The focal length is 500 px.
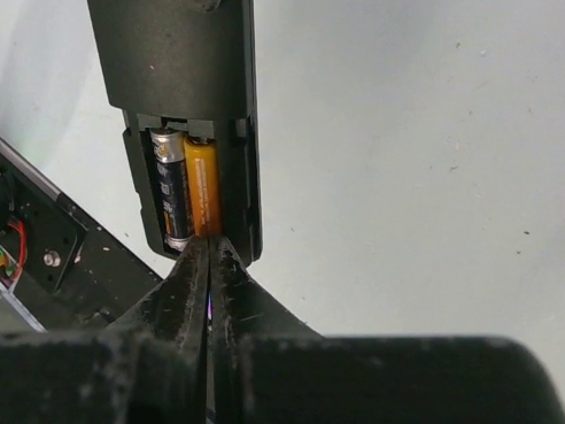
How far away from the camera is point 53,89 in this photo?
1.280 ft

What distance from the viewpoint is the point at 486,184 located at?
0.929 ft

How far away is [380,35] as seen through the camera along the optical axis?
29.1 centimetres

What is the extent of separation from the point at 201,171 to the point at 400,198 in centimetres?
19.5

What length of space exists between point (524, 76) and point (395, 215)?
0.098 m

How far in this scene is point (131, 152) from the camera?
0.431ft

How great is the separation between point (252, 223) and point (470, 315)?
200mm

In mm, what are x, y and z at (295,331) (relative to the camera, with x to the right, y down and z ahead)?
(2, 19, 80)

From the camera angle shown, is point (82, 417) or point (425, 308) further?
point (425, 308)

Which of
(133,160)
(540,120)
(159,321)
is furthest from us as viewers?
(540,120)

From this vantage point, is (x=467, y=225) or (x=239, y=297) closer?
(x=239, y=297)

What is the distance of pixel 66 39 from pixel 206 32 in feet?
1.102

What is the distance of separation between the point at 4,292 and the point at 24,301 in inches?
1.23

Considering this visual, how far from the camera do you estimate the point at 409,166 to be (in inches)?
11.65

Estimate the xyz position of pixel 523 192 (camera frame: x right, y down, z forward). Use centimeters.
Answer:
(12.4, -1.1, 27.8)

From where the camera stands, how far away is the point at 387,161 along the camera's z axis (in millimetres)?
300

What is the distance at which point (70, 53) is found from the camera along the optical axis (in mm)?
379

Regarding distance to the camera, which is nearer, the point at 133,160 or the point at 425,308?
the point at 133,160

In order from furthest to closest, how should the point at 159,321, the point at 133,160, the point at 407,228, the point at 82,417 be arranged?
the point at 407,228 > the point at 133,160 > the point at 159,321 > the point at 82,417

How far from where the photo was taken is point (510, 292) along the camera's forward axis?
0.940 feet

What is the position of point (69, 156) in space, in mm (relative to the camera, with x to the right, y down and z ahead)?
(-179, -46, 393)

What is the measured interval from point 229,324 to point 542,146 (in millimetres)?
243

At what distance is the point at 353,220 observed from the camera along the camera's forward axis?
1.026 feet
